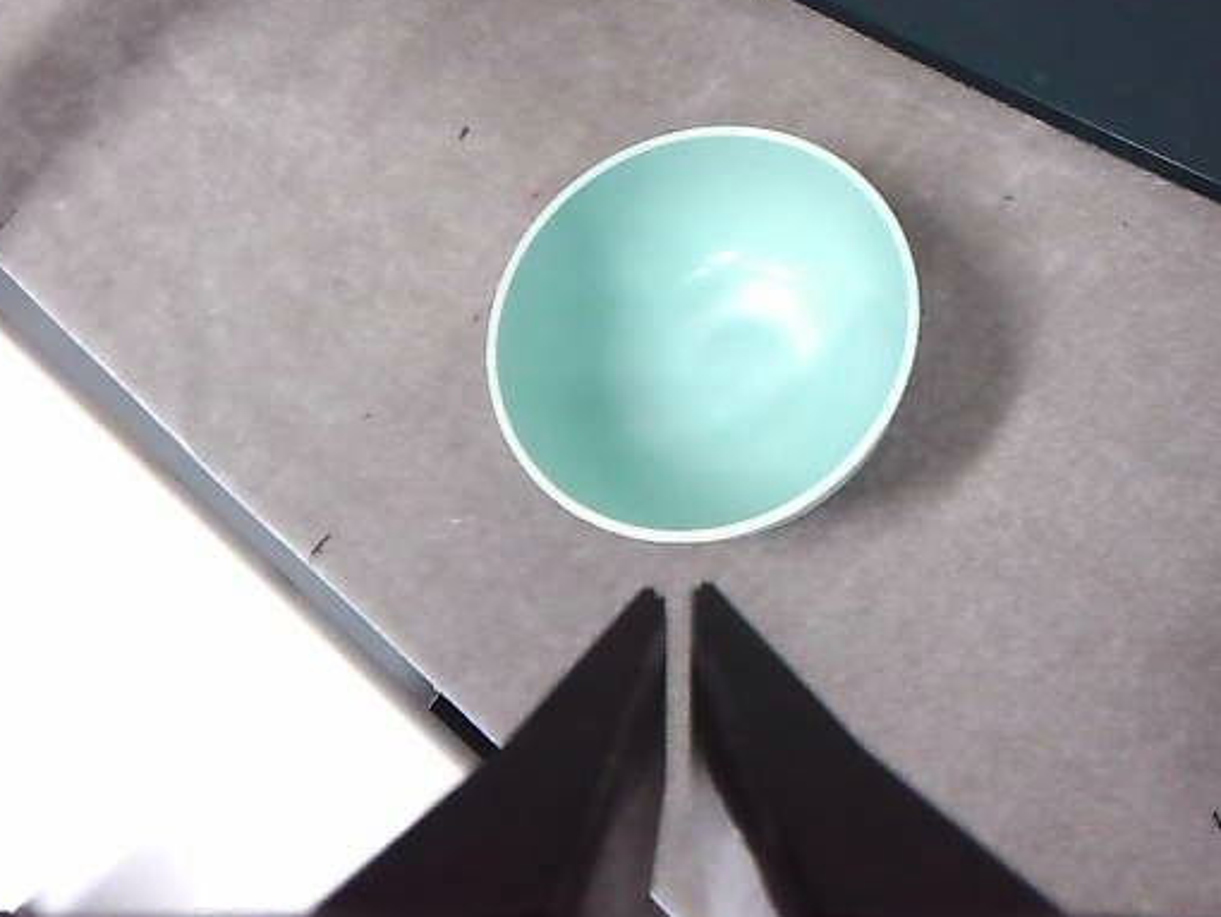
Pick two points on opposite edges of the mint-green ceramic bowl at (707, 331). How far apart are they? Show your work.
Physical span ≈ 11.7 cm
Edge pixels: (703, 128), (703, 542)
Apparent span = 542 − 128 = 414 px
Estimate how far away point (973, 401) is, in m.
0.318
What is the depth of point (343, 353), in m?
0.386
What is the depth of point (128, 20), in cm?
47.9
